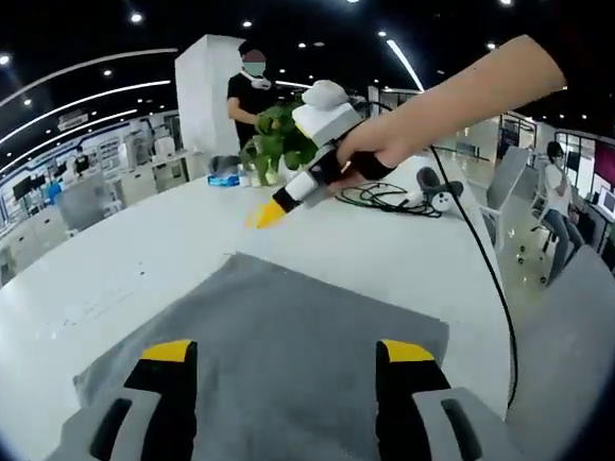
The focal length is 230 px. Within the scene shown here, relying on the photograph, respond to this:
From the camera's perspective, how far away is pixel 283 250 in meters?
0.40

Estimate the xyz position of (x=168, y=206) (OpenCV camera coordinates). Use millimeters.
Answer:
(-474, -88, 664)

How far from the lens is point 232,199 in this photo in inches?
26.60

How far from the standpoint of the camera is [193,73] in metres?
2.48

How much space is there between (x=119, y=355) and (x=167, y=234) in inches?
13.81

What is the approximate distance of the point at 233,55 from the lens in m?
2.48

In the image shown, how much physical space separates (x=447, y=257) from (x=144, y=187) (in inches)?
105.99

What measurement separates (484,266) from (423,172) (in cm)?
41.2

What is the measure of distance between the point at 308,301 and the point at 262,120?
1.943 ft

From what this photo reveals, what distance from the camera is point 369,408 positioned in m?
0.15

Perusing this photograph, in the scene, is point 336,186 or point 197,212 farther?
point 197,212

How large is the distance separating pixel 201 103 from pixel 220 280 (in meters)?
3.29

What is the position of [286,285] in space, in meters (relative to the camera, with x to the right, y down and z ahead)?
(-0.030, 0.079, 0.317)

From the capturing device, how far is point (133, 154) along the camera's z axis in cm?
232.9

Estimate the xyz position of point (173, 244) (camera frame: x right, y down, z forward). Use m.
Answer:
(-0.292, 0.028, 0.431)

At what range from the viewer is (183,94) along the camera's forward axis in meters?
2.79

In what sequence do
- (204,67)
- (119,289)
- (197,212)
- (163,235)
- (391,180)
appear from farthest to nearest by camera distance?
(204,67)
(391,180)
(197,212)
(163,235)
(119,289)

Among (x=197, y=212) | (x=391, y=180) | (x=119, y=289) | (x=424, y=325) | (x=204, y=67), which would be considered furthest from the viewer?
(x=204, y=67)

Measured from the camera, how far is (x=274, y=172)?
2.428 feet

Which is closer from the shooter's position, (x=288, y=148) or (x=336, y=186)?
(x=336, y=186)

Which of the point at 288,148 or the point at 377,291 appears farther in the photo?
the point at 288,148

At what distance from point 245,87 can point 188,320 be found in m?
1.54

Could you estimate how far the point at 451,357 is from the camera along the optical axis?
7.38 inches
